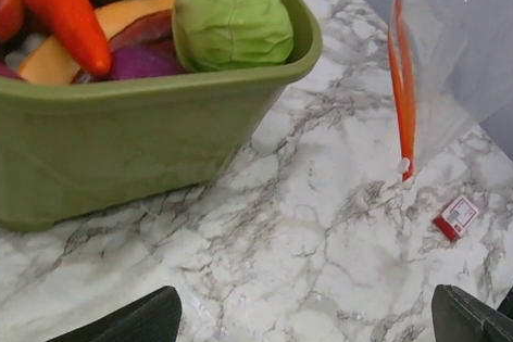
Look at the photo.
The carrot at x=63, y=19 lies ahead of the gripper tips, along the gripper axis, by 21 centimeters.
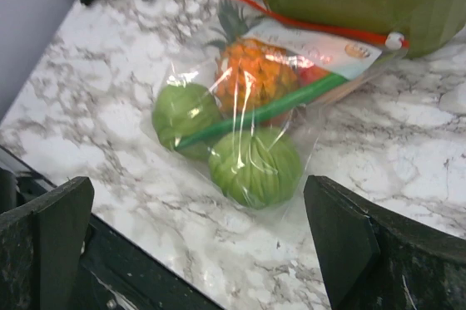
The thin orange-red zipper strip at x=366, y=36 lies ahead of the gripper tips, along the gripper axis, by 24 centimeters.
